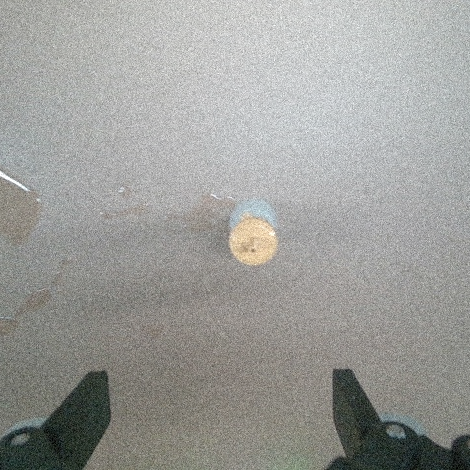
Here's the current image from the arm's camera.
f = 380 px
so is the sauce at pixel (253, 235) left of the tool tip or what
Nope

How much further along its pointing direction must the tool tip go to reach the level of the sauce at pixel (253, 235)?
~265 mm

